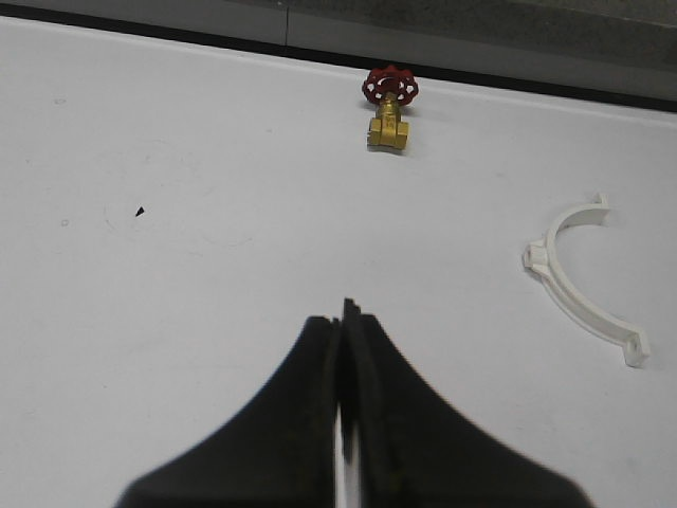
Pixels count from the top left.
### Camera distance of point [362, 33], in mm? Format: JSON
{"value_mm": 528}

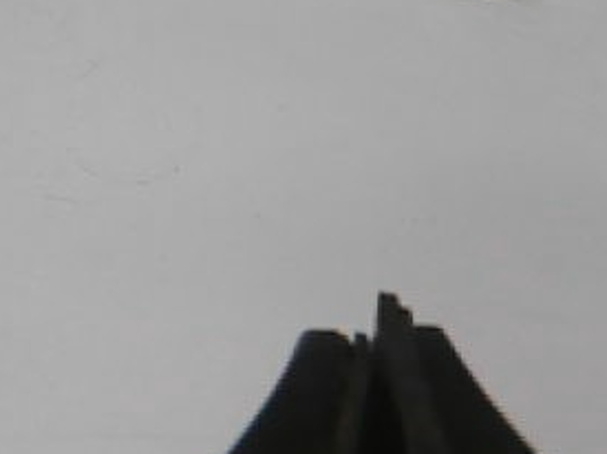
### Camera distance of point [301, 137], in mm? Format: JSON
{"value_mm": 407}

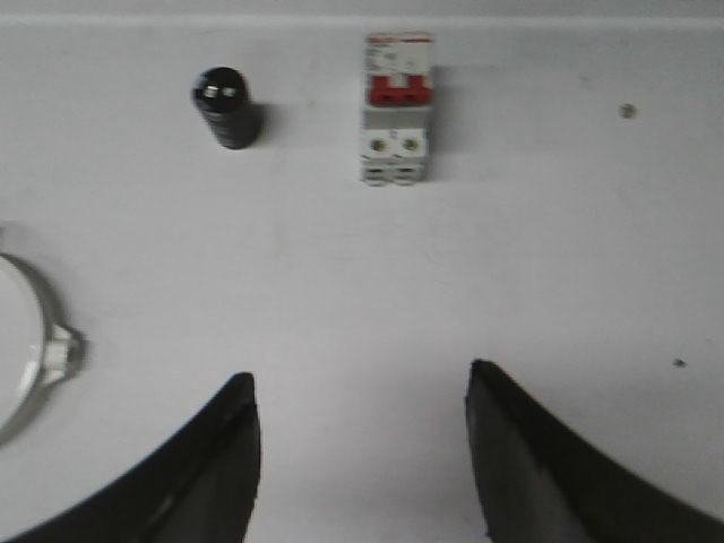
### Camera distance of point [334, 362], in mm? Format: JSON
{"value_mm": 319}

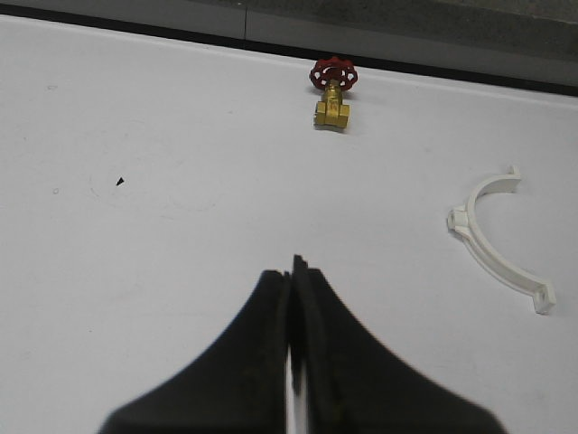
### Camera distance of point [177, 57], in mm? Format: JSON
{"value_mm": 519}

